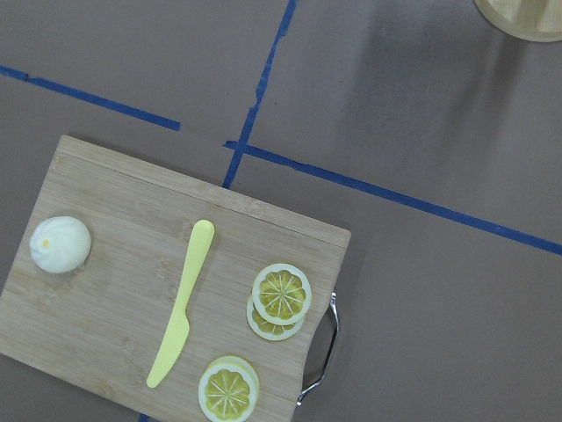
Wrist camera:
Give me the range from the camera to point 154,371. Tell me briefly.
39 centimetres or so.
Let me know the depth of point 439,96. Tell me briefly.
Approximately 43 centimetres.
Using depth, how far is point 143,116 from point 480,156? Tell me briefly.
approx 37 centimetres
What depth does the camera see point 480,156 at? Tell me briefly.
It's about 42 centimetres away.
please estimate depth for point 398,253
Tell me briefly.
Roughly 42 centimetres.
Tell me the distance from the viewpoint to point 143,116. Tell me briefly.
45 centimetres or so.
